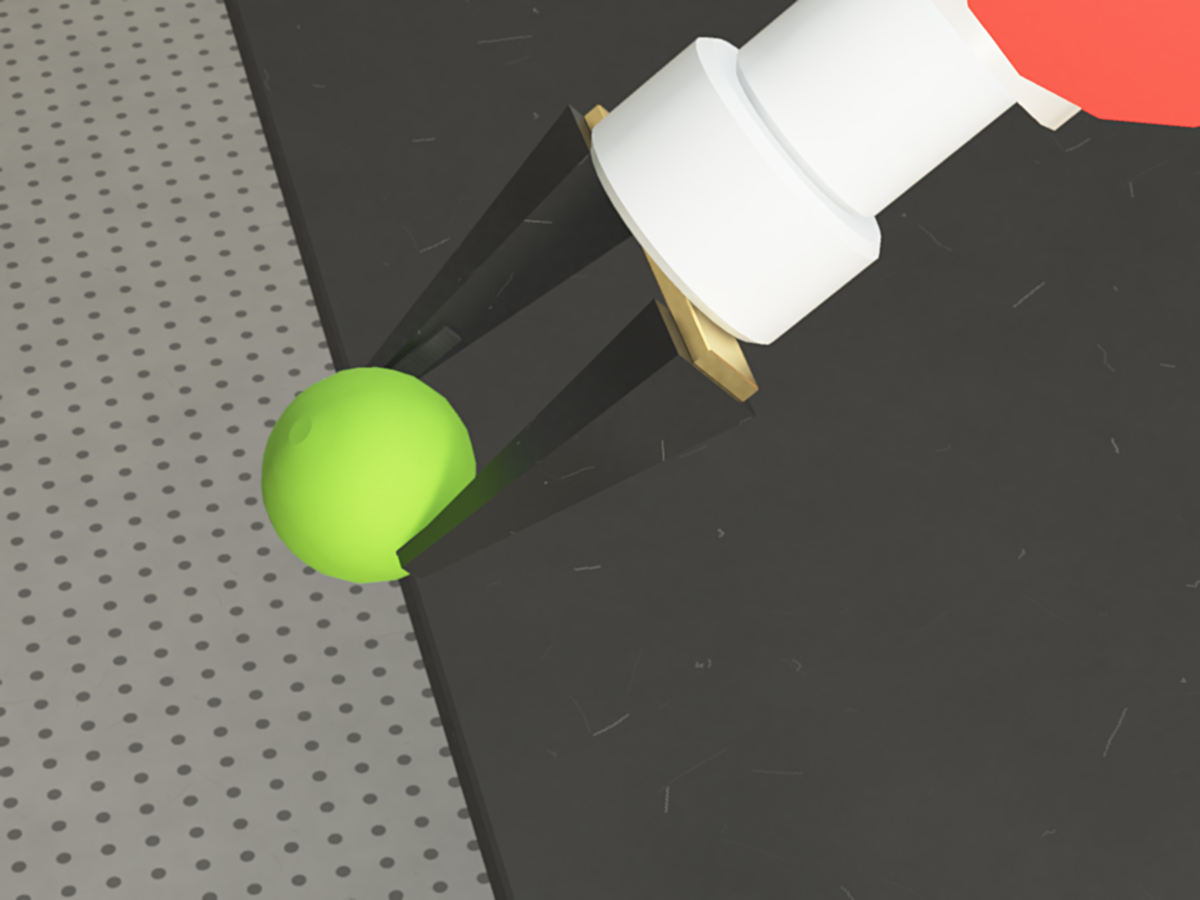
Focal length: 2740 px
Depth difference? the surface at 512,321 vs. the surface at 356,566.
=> Roughly 38.7 cm
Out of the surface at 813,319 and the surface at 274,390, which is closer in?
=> The surface at 813,319
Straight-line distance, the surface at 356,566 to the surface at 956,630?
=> Roughly 31.5 cm
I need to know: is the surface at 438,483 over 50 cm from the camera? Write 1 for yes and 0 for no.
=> 1
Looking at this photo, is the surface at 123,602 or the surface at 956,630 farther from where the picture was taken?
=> The surface at 123,602
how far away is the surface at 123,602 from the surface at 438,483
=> Roughly 117.7 cm
